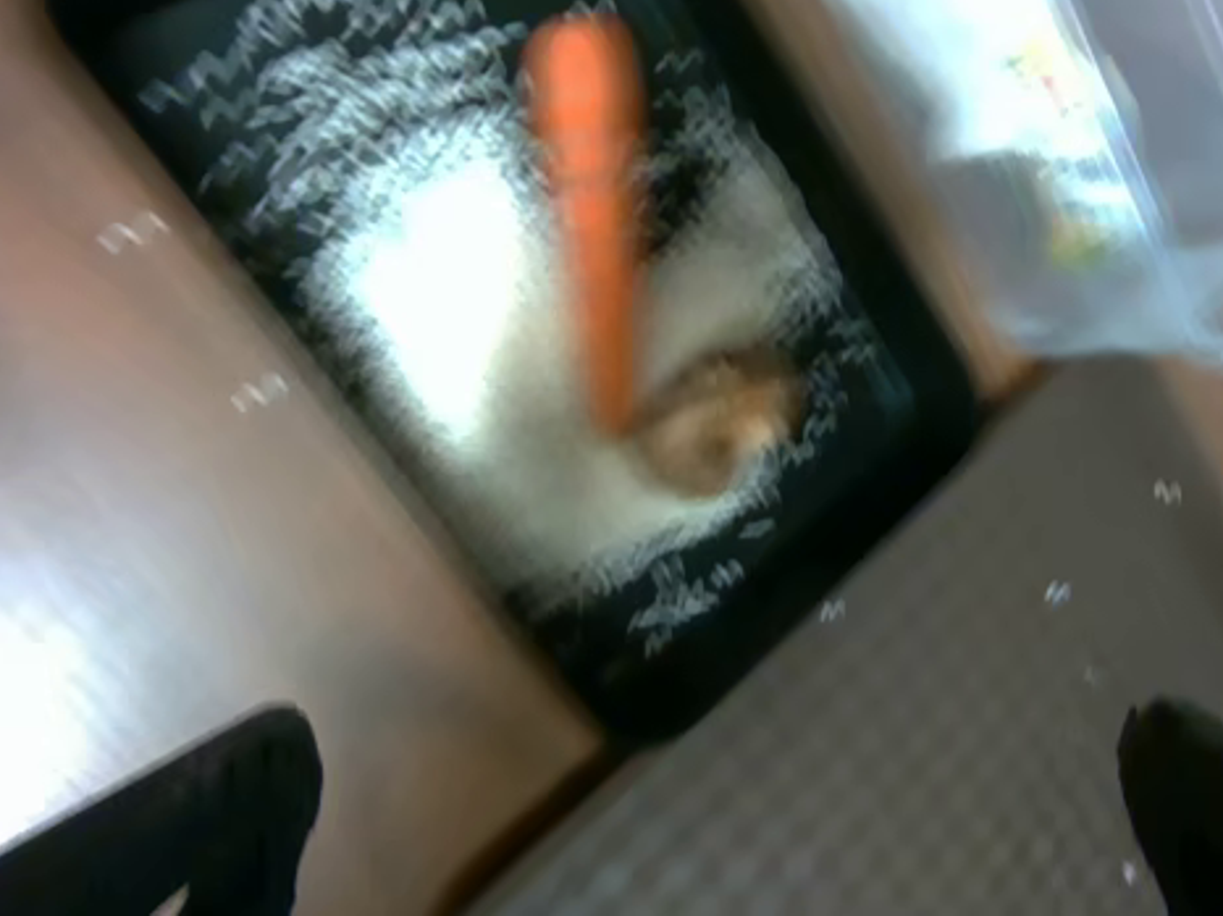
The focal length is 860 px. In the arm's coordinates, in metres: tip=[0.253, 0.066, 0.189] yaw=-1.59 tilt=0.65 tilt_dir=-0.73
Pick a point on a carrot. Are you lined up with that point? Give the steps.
Carrot: pixel (578, 53)
Going straight down, the gripper lands at: (446, 557)
Offset right in the picture ≈ 0.033 m
Offset up in the picture ≈ 0.159 m
Picture right, in the arm's axes = (cos(yaw), sin(yaw)) = (cos(-1.59), sin(-1.59)) = (-0.019, -1.000)
Picture up, in the arm's axes = (-sin(yaw), cos(yaw)) = (1.000, -0.019)
Move = offset right × picture right + offset up × picture up = 0.033 × (-0.019, -1.000) + 0.159 × (1.000, -0.019) = (0.158, -0.036) m
New position = tip + move = (0.253, 0.066) + (0.158, -0.036) = (0.411, 0.030) m
Distance to move = √(0.158² + (-0.036)²) = 0.162 m
Lined up (within 0.02 m)? 0.162 ≥ 0.02, so no
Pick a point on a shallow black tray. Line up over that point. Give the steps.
Shallow black tray: pixel (135, 19)
Going straight down, the gripper lands at: (446, 557)
Offset right in the picture ≈ -0.087 m
Offset up in the picture ≈ 0.154 m
Picture right, in the arm's axes = (cos(yaw), sin(yaw)) = (cos(-1.59), sin(-1.59)) = (-0.019, -1.000)
Picture up, in the arm's axes = (-sin(yaw), cos(yaw)) = (1.000, -0.019)
Move = offset right × picture right + offset up × picture up = -0.087 × (-0.019, -1.000) + 0.154 × (1.000, -0.019) = (0.156, 0.084) m
New position = tip + move = (0.253, 0.066) + (0.156, 0.084) = (0.409, 0.150) m
Distance to move = √(0.156² + 0.084²) = 0.177 m
Already lined up (within 0.02 m)? 0.177 ≥ 0.02, so no
